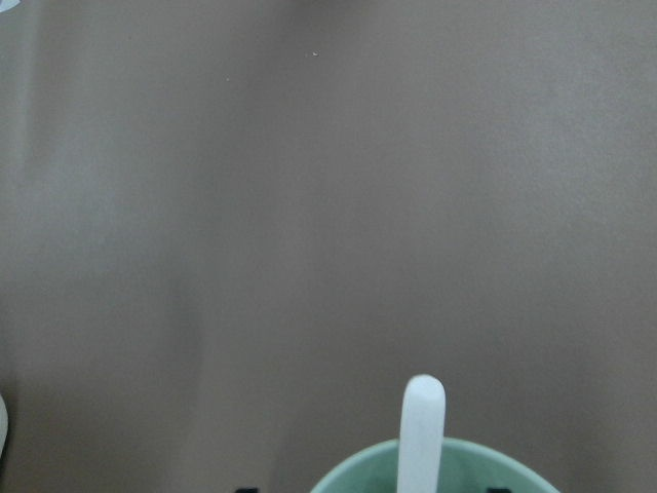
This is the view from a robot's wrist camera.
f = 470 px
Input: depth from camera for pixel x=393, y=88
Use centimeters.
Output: around 33.0cm
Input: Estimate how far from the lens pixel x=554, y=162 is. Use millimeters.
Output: around 282mm
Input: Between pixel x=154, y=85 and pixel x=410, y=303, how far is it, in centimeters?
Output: around 28.1cm
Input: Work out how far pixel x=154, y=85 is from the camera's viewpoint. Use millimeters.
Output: around 395mm
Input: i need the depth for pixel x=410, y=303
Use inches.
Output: around 10.9in
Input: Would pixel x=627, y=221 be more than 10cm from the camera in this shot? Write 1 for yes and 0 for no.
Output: 1
